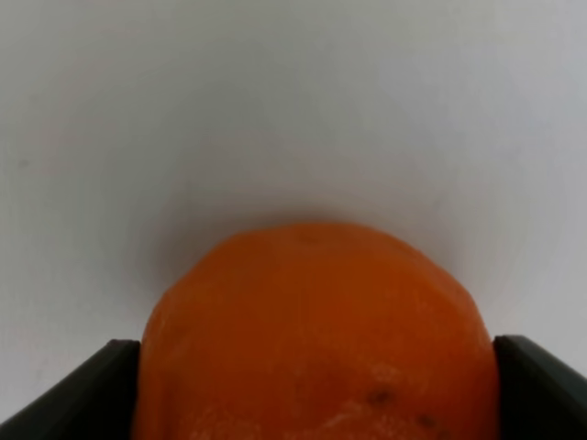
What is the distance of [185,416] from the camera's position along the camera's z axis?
0.086 m

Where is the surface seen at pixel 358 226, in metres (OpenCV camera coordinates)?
(0.012, 0.001, 0.113)

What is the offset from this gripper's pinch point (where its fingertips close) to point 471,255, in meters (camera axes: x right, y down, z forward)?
(0.035, -0.023, 0.001)

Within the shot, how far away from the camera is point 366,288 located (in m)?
0.089

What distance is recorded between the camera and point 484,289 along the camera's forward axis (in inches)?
5.02

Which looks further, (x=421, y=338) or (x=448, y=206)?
(x=448, y=206)

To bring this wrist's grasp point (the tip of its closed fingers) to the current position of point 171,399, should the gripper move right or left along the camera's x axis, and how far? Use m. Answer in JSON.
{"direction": "left", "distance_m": 0.023}

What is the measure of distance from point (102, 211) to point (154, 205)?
0.011m

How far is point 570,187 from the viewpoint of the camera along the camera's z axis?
0.120 m

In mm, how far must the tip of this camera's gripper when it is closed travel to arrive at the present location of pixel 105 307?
48

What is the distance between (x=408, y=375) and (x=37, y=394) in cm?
9.4

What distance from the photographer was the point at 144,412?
0.305 ft

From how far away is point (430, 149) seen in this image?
0.117m

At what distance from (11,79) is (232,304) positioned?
0.063 m

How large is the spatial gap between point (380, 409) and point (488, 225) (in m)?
0.056

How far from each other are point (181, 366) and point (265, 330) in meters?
0.015

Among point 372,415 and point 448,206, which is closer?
point 372,415

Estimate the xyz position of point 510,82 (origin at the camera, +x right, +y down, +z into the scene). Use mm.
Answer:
(43, -28, 113)

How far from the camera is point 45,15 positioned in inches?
4.09

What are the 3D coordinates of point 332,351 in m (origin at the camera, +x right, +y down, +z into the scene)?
(0.005, 0.020, 0.085)

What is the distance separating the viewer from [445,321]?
0.090 m

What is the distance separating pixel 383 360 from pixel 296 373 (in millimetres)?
13

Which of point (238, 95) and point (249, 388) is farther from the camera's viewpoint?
point (238, 95)

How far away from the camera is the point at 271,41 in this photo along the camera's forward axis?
10.7 cm
